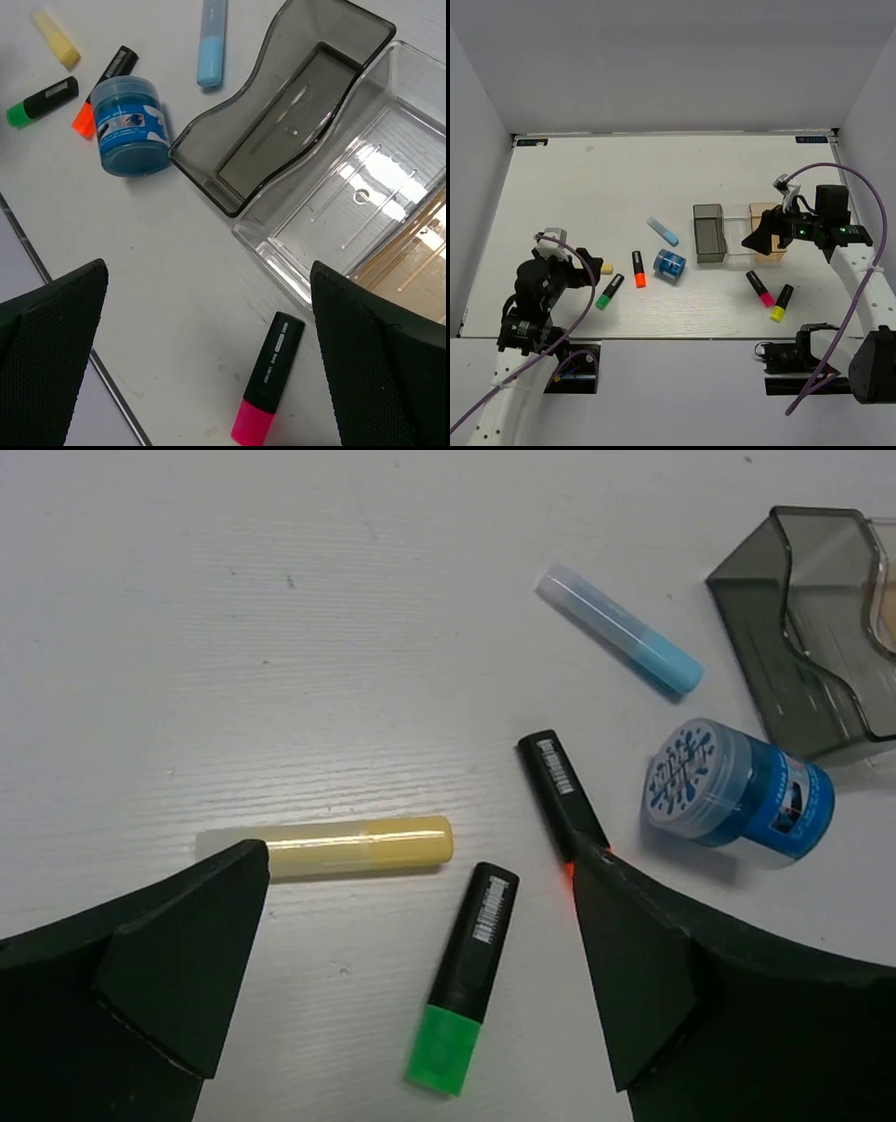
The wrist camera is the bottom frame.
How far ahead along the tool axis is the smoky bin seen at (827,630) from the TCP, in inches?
I'd say 10.8 in.
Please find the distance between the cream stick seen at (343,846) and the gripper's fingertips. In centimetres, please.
I estimate 11.1 cm.
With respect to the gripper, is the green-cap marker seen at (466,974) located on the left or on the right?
My answer: right.
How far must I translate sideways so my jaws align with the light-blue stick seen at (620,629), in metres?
My estimate is 0.118 m right.
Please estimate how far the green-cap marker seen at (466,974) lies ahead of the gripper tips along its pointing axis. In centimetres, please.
1.3 cm in the pointing direction.
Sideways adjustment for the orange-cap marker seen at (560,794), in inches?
It comes to 2.8 in right.
